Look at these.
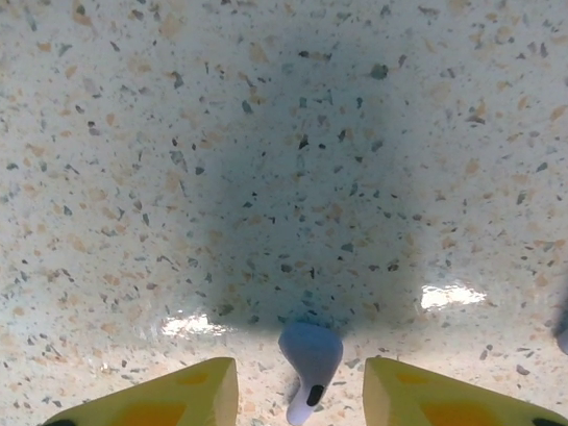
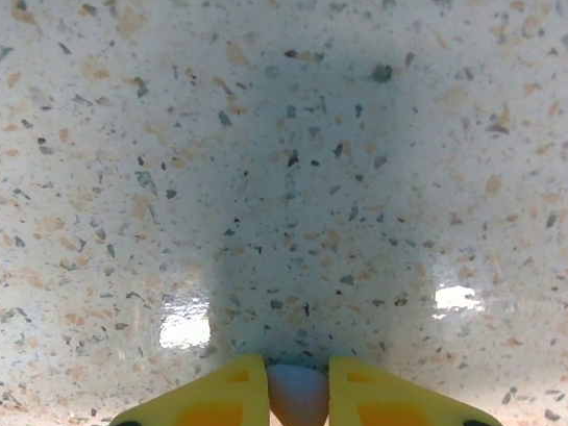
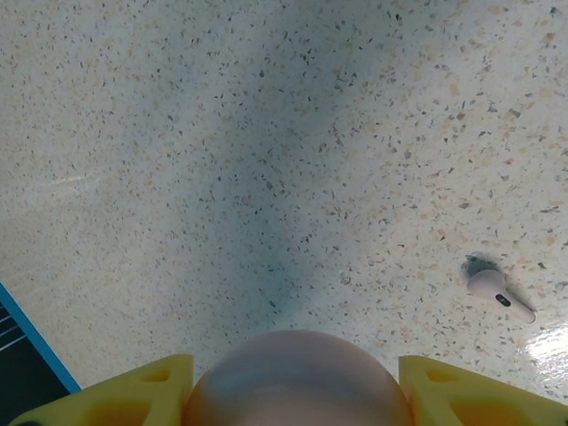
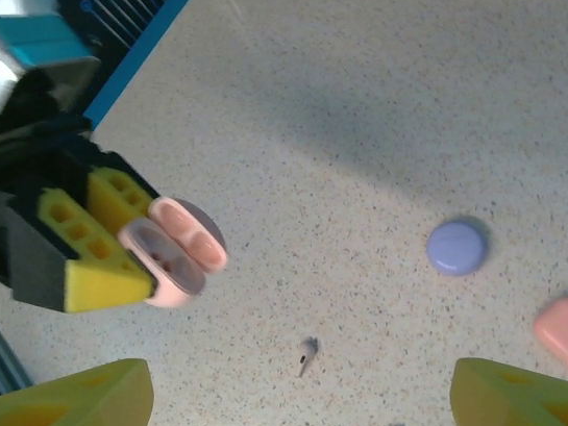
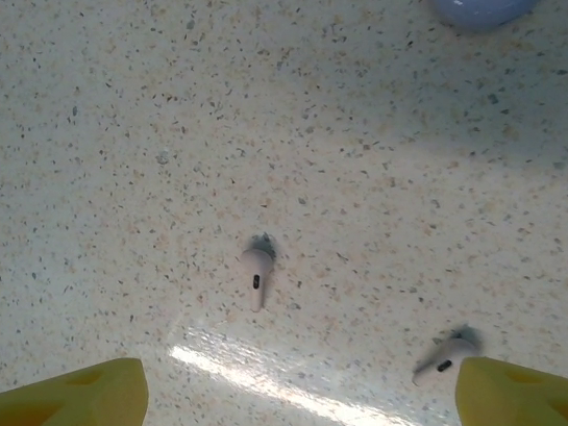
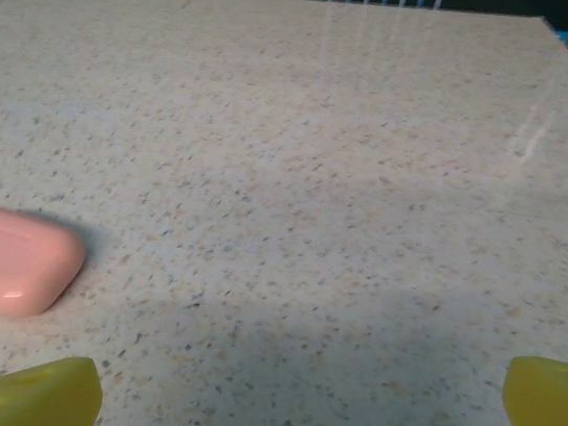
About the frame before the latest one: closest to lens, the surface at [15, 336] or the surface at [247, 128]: The surface at [247, 128]
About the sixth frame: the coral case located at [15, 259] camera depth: 17 cm
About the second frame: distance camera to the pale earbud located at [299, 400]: 9 cm
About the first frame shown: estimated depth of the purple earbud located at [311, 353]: 10 cm
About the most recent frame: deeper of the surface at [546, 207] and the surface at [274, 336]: The surface at [546, 207]
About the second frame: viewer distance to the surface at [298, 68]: 8 cm
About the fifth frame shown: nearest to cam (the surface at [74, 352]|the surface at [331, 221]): The surface at [331, 221]
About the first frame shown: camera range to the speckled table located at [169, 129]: 10 cm
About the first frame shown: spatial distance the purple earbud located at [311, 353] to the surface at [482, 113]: 7 cm
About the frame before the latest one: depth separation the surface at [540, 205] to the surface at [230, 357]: 5 cm
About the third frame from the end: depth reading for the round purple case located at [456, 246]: 35 cm
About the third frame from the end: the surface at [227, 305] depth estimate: 44 cm
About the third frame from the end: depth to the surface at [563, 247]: 33 cm
